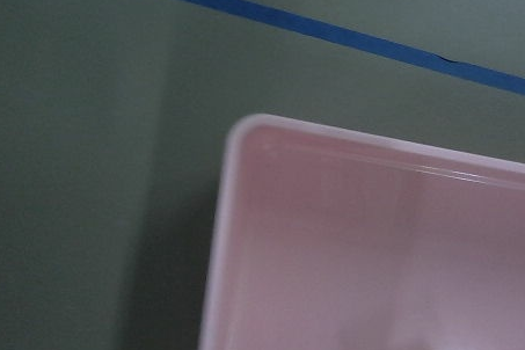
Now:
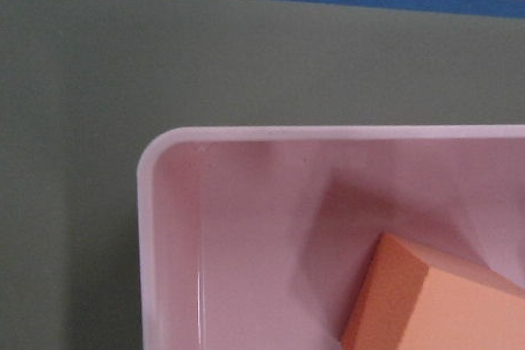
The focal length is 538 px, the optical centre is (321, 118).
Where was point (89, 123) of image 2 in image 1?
[177, 113]
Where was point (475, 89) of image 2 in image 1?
[496, 152]
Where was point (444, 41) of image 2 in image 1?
[476, 106]
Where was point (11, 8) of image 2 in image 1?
[140, 13]
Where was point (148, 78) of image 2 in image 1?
[231, 87]
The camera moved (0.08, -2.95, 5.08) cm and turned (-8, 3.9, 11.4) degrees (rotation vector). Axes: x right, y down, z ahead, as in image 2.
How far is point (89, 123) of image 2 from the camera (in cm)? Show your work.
Match in image 1: (177, 113)
Lens distortion: small
Corrected for the turn = (177, 113) rotated by (8, -3.9, -11.4) degrees = (130, 70)
Parallax in y = 70 - 123 = -53 px
Pixels from centre = 70 - 118 = -48 px
Depth = (focal length × move down - pixels from centre × move ahead) / parallax = (538 × (-2.95) - (-48) × 5.08) / (-53) = (-1587.1 - (-243.84)) / (-53) = -1343.26 / (-53) = 25.3 cm
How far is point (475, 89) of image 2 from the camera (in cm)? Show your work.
Match in image 1: (496, 152)
Lens distortion: small
Corrected for the turn = (496, 152) rotated by (8, -3.9, -11.4) degrees = (453, 46)
Parallax in y = 46 - 89 = -43 px
Pixels from centre = 46 - 118 = -72 px
Depth = (focal length × move down - pixels from centre × move ahead) / parallax = (538 × (-2.95) - (-72) × 5.08) / (-43) = (-1587.1 - (-365.76)) / (-43) = -1221.34 / (-43) = 28.4 cm
